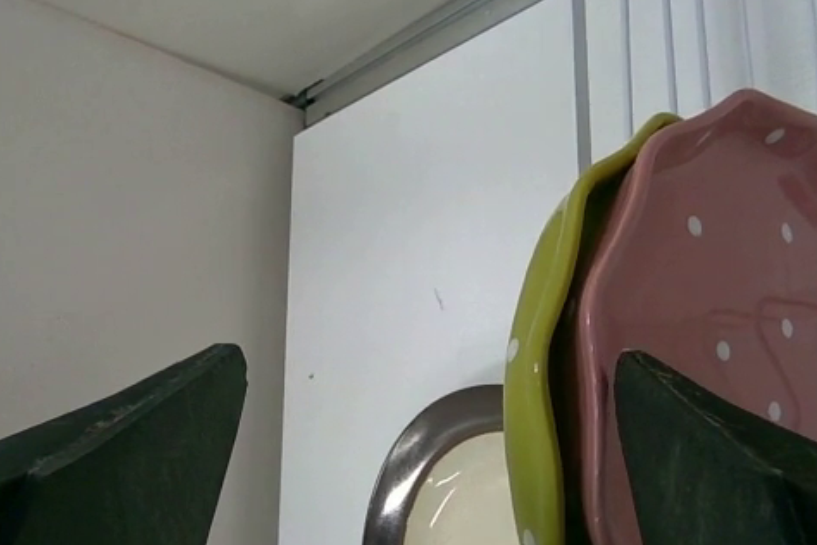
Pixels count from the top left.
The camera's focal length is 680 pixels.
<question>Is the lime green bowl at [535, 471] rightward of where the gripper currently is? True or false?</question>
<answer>true</answer>
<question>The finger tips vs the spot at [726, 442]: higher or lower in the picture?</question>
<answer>higher</answer>
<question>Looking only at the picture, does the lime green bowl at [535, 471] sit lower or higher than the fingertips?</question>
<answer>lower</answer>
